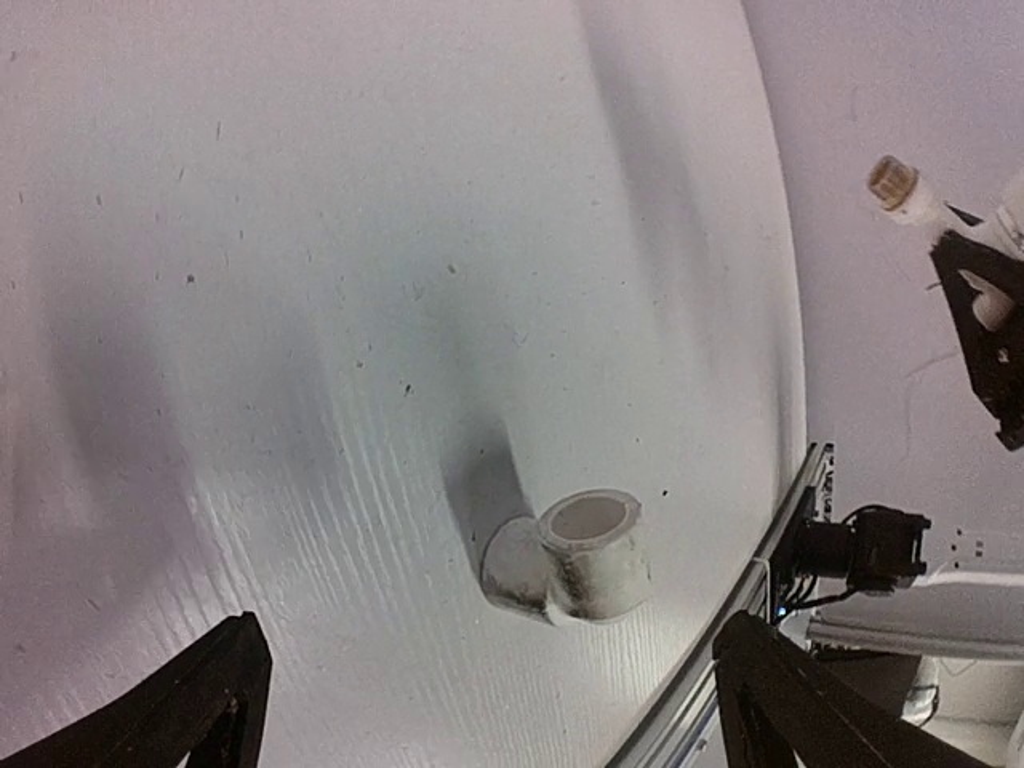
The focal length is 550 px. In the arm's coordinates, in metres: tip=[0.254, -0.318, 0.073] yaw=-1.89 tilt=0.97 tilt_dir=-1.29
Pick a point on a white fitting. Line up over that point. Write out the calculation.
White fitting: at (573, 560)
Where the gripper would land: (306, 569)
Error right in the image ≈ 0.061 m
Error up in the image ≈ -0.001 m
Image right, in the arm's axes = (cos(yaw), sin(yaw)) = (cos(-1.89), sin(-1.89)) = (-0.314, -0.949)
Image up, in the arm's axes = (-sin(yaw), cos(yaw)) = (0.949, -0.314)
Move = error right * image right + error up * image up = 0.061 * (-0.314, -0.949) + (-0.001) * (0.949, -0.314) = (-0.020, -0.058) m
Goal = tip + move = (0.254, -0.318) + (-0.020, -0.058) = (0.234, -0.376) m
Length of the move = sqrt((-0.020)^2 + (-0.058)^2) = 0.061 m
Lined up to begin with (within 0.02 m)? 0.061 >= 0.02, so no
